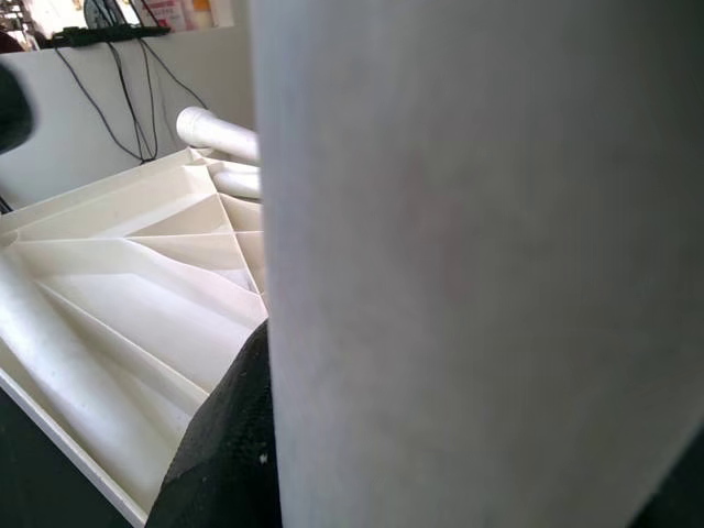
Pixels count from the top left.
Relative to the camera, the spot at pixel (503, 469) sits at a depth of 0.057 m.
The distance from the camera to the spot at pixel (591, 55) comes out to 0.050 m.
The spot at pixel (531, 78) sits 0.053 m from the camera.
